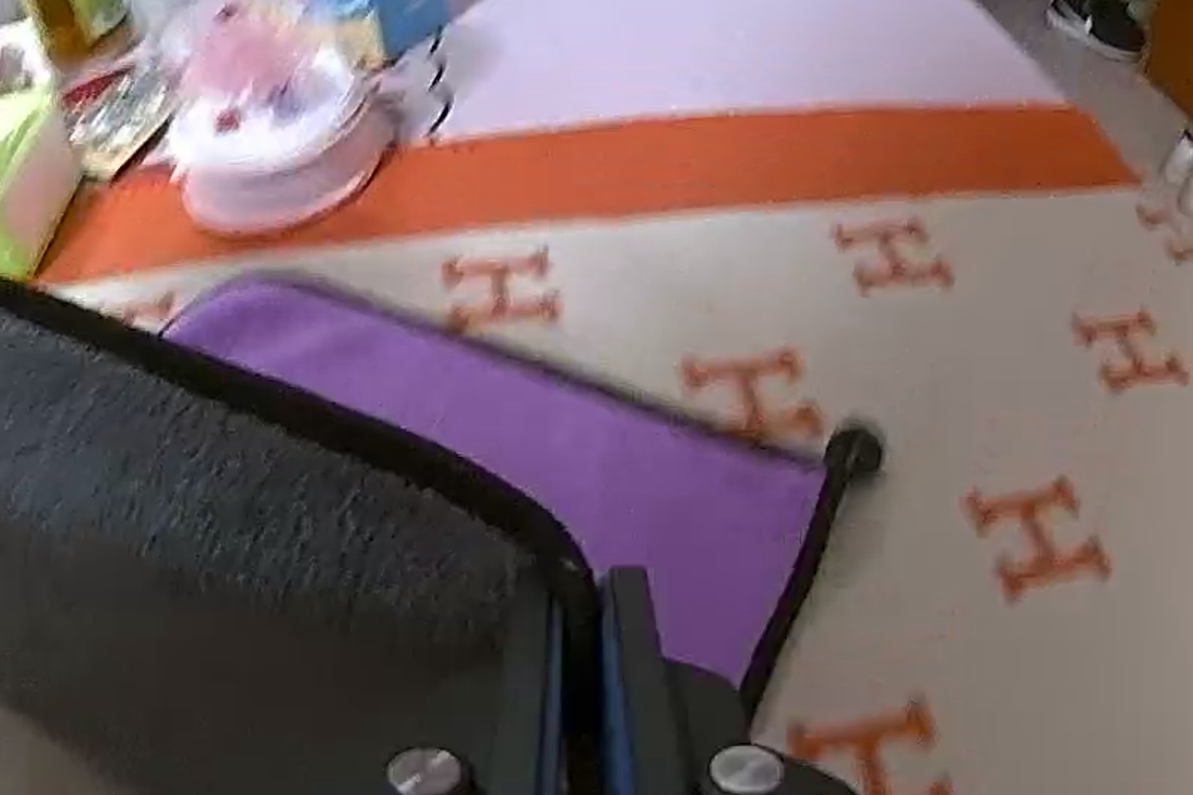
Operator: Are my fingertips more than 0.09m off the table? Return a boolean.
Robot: True
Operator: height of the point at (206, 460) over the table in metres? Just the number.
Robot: 0.15
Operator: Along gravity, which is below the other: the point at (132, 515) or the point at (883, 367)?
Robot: point at (883, 367)
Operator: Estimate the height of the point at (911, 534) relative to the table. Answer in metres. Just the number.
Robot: 0.00
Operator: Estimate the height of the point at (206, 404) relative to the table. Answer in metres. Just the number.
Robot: 0.16
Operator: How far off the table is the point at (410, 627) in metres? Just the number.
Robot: 0.15
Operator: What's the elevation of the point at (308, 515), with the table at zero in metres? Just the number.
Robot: 0.16
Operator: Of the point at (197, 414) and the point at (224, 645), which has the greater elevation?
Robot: point at (197, 414)
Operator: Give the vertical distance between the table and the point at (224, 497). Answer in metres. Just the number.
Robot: 0.15
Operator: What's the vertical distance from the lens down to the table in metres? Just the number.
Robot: 0.27
